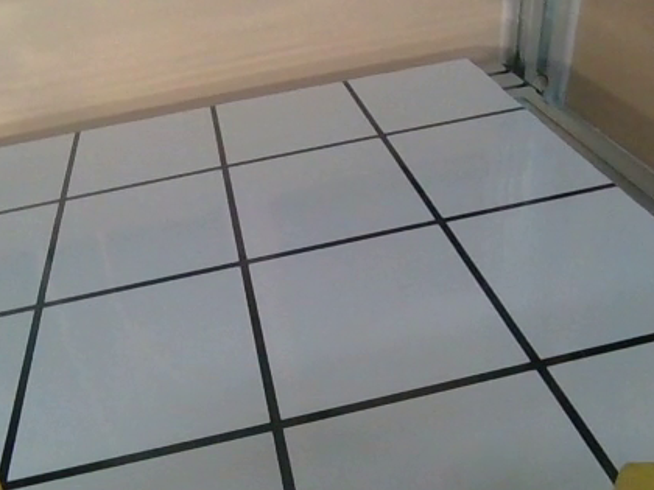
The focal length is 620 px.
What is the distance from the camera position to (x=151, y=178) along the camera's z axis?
37.7cm

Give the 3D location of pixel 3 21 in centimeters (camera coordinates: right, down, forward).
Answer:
(-22.3, -15.5, 41.8)

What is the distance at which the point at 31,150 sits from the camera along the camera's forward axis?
1.404ft

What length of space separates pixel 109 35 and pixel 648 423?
410 millimetres

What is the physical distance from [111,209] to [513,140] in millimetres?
238

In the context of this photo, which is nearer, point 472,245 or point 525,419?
point 525,419

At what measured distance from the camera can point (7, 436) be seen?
224 millimetres

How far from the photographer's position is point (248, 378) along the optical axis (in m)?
0.24

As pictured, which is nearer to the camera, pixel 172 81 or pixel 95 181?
pixel 95 181

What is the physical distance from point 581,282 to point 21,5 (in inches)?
15.55

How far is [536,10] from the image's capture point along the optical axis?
484 mm

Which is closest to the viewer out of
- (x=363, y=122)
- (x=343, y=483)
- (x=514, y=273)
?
(x=343, y=483)

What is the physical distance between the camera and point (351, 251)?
0.979 feet

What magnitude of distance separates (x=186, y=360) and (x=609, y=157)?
276 mm

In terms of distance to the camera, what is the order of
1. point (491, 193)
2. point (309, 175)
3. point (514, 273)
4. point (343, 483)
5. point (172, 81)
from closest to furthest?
point (343, 483)
point (514, 273)
point (491, 193)
point (309, 175)
point (172, 81)

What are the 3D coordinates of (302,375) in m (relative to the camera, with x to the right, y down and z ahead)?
(-0.010, 0.051, 0.237)

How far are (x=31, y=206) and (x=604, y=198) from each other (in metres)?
0.32

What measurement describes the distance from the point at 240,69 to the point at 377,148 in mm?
158

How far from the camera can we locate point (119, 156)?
0.41 meters

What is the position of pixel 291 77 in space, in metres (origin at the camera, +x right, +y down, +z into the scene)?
(-0.028, -0.132, 0.489)

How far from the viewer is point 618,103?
44.1 cm

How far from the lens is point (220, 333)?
0.852ft

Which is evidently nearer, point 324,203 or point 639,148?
point 324,203
